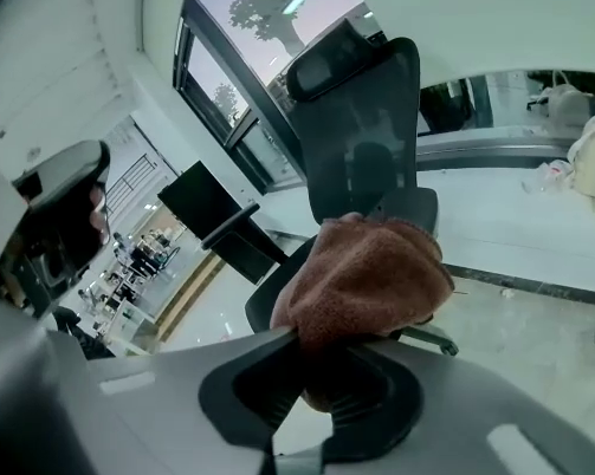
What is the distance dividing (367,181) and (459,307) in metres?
0.648

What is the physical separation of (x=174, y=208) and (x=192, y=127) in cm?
103.6

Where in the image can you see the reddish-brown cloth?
(367, 282)

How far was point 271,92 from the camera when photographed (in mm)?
982

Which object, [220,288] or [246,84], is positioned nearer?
[246,84]

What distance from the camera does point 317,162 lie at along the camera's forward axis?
2.150 feet

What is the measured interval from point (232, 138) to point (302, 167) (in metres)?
0.864

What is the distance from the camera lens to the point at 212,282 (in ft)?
7.694

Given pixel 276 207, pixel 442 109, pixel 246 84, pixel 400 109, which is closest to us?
pixel 400 109

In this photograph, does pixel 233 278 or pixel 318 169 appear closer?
pixel 318 169

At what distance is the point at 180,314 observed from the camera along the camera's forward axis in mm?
2225

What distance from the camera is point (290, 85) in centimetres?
55.2

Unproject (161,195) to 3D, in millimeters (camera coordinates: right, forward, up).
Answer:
(-952, 1097, 286)

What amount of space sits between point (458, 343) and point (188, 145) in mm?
2478

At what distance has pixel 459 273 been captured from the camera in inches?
22.26

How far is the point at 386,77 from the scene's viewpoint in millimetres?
338

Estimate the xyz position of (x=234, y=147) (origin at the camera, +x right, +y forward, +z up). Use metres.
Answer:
(-0.692, 1.788, 0.967)

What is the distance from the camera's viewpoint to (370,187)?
1.643ft
